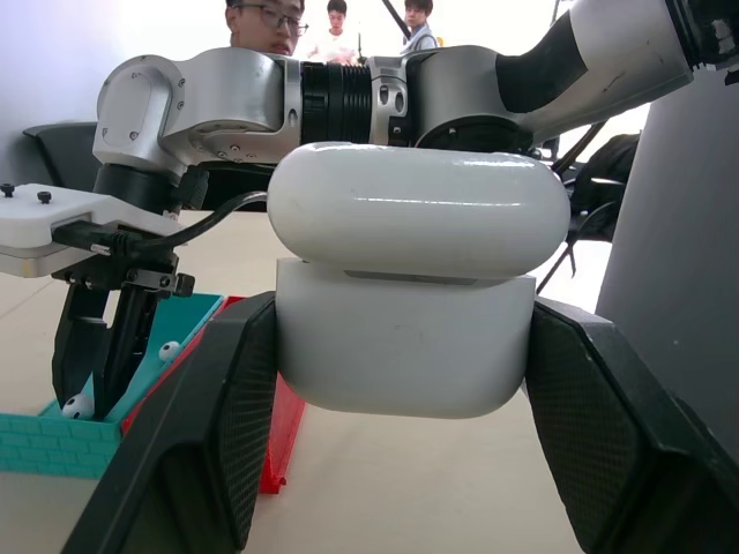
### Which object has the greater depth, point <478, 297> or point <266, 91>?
Point <266, 91>.

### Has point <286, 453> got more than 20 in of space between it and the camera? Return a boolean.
False

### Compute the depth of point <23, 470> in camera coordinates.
10.3 in.

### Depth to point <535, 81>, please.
10.0 in.

